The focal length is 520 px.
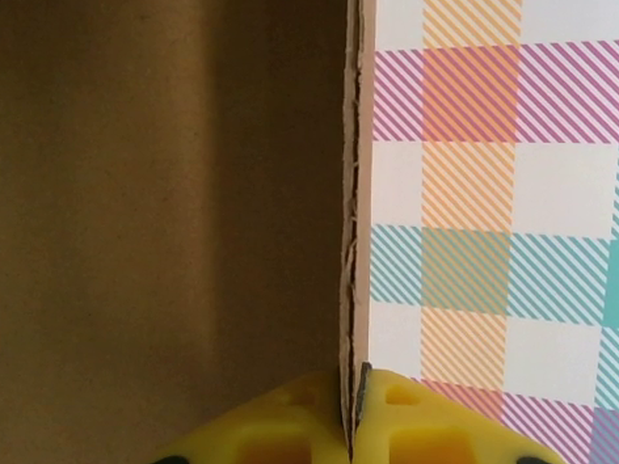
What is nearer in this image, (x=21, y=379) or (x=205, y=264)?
(x=205, y=264)

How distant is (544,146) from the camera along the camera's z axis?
454mm

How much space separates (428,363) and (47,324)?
0.486 metres

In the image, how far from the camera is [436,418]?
7.1 centimetres

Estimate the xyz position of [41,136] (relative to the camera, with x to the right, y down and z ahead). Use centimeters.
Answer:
(-6.4, -2.3, 12.5)

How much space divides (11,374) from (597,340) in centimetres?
49.7

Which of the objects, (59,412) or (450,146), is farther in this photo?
(450,146)

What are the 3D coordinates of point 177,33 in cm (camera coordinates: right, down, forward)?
(-2.9, -4.3, 11.2)

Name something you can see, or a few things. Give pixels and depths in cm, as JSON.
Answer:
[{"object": "raised cardboard panel", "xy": [126, 154], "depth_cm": 12.0}]

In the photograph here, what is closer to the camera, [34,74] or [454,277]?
[34,74]

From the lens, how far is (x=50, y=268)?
5.18 inches

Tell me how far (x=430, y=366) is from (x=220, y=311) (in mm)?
484

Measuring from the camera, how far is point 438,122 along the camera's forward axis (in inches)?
19.18

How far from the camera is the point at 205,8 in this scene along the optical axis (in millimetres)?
109

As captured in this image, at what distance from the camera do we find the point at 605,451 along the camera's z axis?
1.675 feet

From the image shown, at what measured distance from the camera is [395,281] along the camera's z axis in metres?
0.551

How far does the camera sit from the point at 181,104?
0.375 feet
